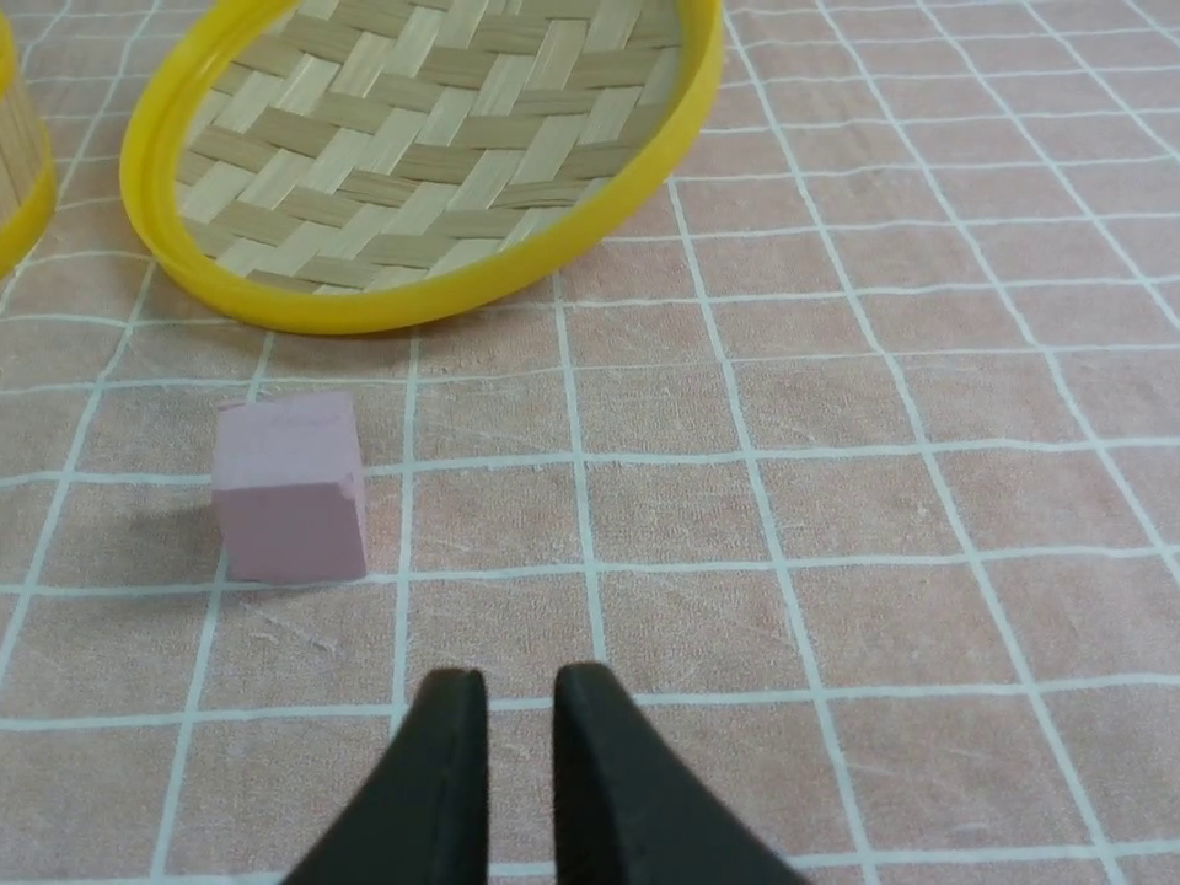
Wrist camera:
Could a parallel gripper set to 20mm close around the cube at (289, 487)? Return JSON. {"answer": false}
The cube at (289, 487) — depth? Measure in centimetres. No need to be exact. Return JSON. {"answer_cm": 25}
